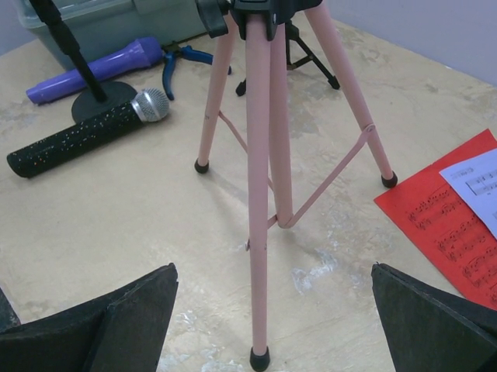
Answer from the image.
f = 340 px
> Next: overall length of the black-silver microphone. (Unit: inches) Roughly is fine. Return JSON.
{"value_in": 9}
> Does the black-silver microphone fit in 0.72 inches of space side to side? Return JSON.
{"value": false}
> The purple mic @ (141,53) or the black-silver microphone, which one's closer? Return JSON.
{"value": "black-silver microphone"}
